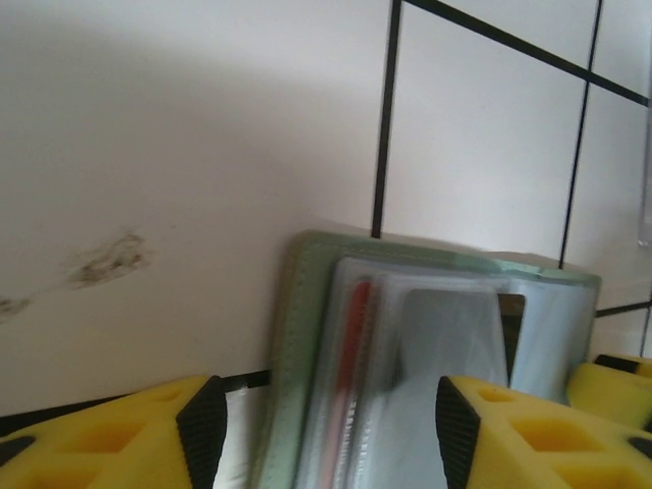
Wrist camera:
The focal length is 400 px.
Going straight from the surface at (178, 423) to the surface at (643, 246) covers 23.7 cm.
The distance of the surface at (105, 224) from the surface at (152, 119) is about 2.2 cm.
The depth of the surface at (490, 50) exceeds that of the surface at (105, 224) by 4.9 cm.
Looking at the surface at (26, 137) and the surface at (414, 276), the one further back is the surface at (414, 276).
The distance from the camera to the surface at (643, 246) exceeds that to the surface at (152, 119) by 12.9 cm.
